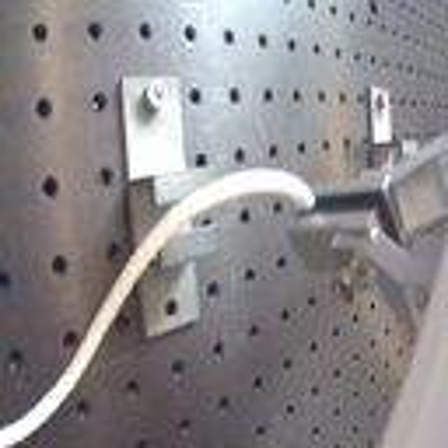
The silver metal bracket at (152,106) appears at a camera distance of 15 centimeters.
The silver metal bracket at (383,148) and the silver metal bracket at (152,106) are 19 centimeters apart.
